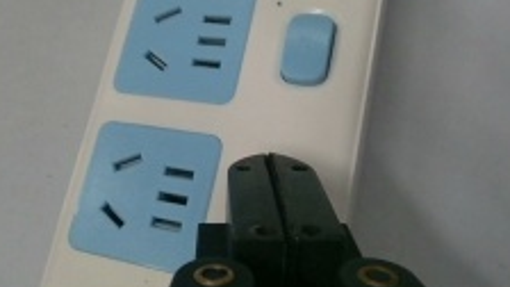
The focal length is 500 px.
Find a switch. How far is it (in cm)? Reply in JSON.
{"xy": [310, 30], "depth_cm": 12.1}
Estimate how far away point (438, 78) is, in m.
0.140
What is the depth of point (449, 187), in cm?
13.2
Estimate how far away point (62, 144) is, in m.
0.168
